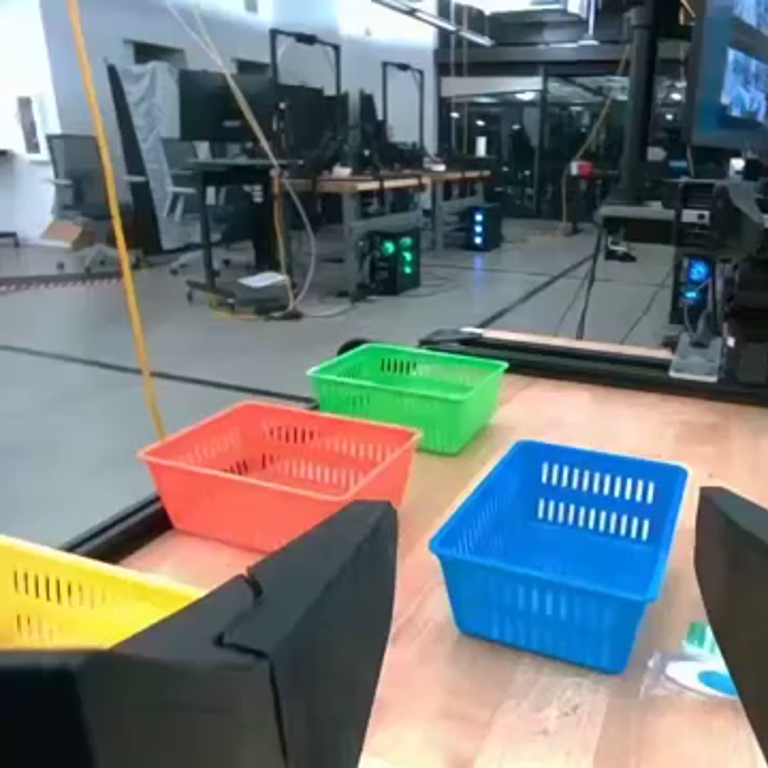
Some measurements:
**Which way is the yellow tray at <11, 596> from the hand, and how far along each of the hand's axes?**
9.5 inches left, 6.1 inches down and 7.3 inches forward

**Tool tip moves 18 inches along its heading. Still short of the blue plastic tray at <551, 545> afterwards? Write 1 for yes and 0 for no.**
0

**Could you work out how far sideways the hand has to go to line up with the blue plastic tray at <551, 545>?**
1.4 inches right

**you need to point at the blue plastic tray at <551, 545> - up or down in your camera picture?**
Down

